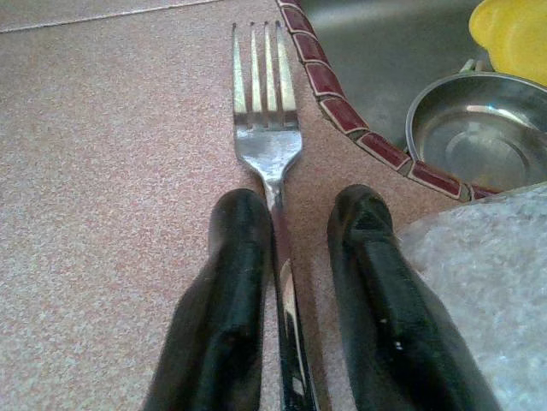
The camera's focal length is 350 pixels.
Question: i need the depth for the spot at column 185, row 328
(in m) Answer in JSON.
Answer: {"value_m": 0.061}

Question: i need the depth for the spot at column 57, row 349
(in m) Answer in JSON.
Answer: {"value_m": 0.099}

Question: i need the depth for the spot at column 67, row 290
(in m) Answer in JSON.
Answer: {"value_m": 0.107}

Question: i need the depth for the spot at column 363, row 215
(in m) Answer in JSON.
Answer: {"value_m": 0.087}

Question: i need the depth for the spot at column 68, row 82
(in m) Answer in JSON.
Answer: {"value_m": 0.149}

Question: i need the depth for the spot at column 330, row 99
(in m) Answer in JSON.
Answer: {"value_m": 0.138}

